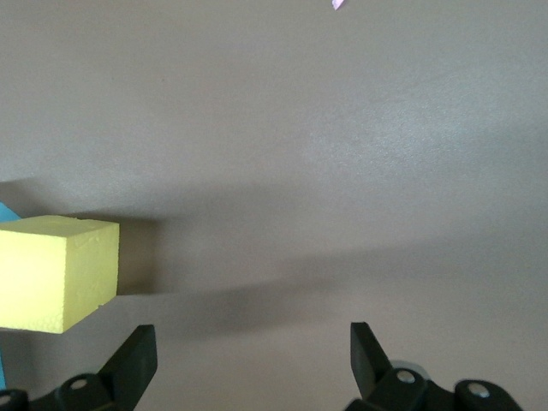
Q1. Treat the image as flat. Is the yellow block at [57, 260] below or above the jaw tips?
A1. above

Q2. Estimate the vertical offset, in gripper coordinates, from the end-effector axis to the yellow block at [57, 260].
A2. 2.4cm up

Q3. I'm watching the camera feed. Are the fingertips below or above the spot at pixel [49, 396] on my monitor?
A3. above

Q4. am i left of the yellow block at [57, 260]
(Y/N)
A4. N

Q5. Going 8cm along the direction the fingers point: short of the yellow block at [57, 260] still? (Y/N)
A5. N

